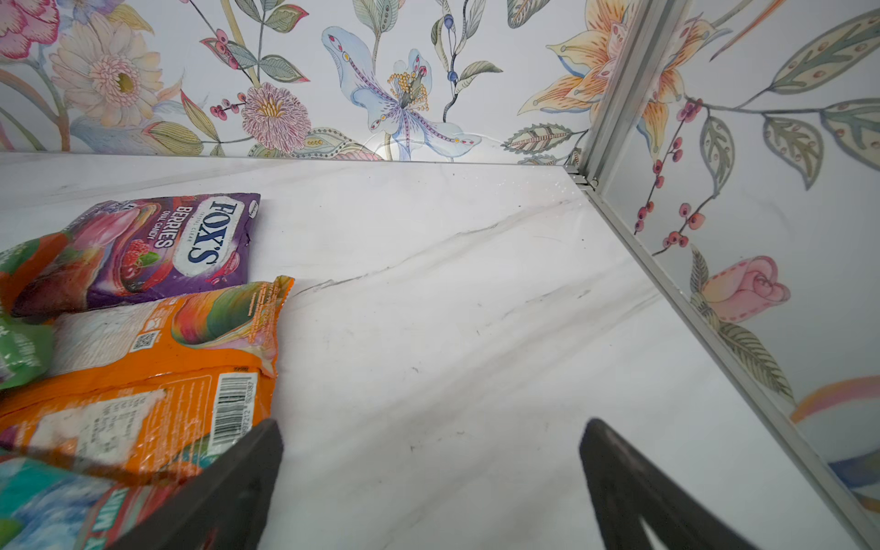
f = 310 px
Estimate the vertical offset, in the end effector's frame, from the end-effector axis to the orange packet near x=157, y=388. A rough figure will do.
down 4 cm
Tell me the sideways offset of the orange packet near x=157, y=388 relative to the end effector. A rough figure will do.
left 14 cm
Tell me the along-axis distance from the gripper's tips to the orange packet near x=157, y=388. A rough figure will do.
5 cm
